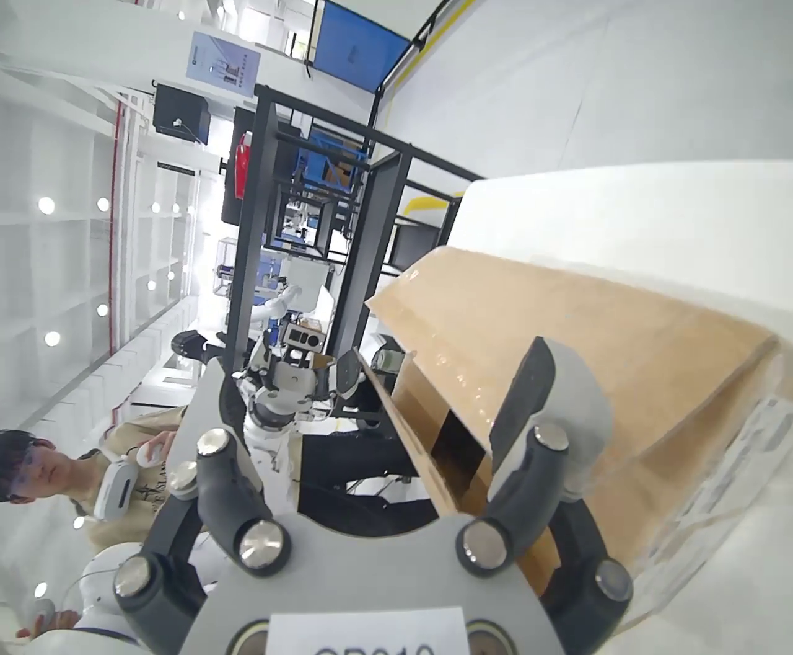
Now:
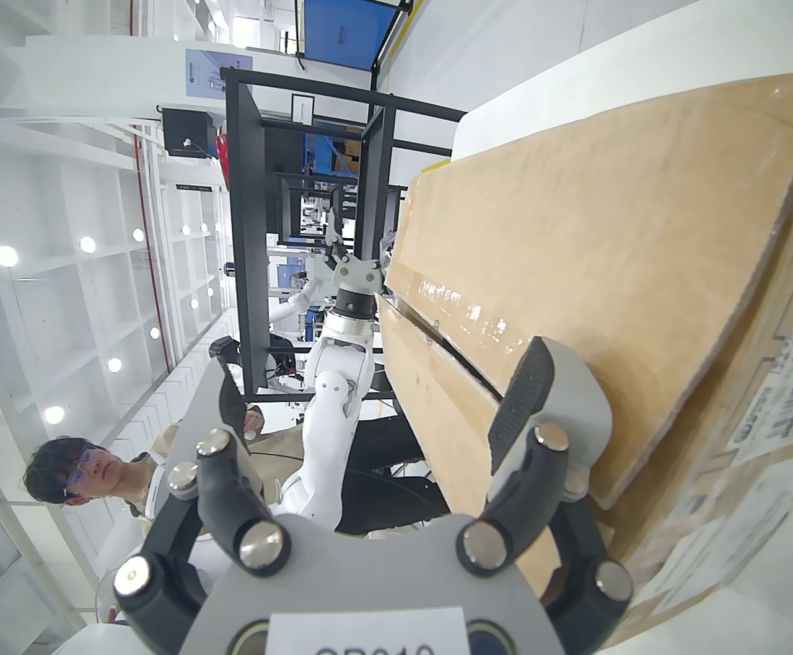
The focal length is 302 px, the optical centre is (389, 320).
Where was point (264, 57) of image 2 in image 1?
[273, 58]
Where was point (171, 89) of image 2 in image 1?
[170, 66]
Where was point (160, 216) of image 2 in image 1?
[130, 188]
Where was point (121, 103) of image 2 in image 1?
[115, 69]
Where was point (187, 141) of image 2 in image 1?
[177, 121]
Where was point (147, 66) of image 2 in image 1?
[151, 38]
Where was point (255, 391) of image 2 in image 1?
hidden
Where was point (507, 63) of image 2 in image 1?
[505, 120]
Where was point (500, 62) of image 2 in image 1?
[499, 118]
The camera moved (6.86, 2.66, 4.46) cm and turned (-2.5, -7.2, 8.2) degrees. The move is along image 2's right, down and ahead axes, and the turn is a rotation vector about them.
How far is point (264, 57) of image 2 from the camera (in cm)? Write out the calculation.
Same point in image 1: (273, 58)
Lens distortion: too large to triangulate
Estimated depth ≈ 284.7 cm
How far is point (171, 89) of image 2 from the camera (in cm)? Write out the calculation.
Same point in image 1: (170, 66)
Lens distortion: too large to triangulate
Estimated depth ≈ 276.3 cm
